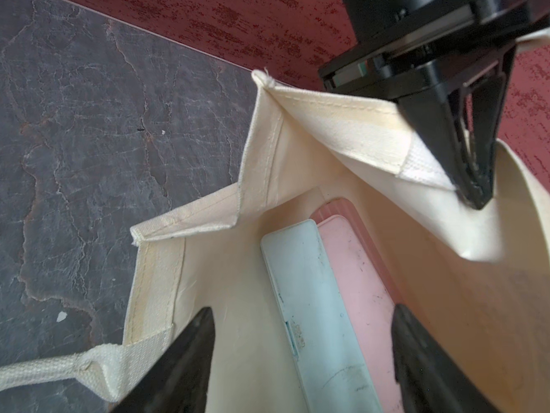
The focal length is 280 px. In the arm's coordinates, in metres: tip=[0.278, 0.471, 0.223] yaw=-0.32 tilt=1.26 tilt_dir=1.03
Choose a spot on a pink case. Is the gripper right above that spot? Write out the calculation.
Pink case: at (357, 279)
Spot straight below the gripper: (153, 384)
Offset right in the image ≈ 0.171 m
Offset up in the image ≈ 0.095 m
Image right, in the arm's axes = (cos(yaw), sin(yaw)) = (cos(-0.32), sin(-0.32)) = (0.949, -0.315)
Image up, in the arm's axes = (-sin(yaw), cos(yaw)) = (0.315, 0.949)
Move = offset right × image right + offset up × image up = 0.171 × (0.949, -0.315) + 0.095 × (0.315, 0.949) = (0.192, 0.036) m
Target = tip + move = (0.278, 0.471) + (0.192, 0.036) = (0.470, 0.507) m
Length of the move = √(0.192² + 0.036²) = 0.195 m
Lined up (within 0.02 m)? 0.195 ≥ 0.02, so no
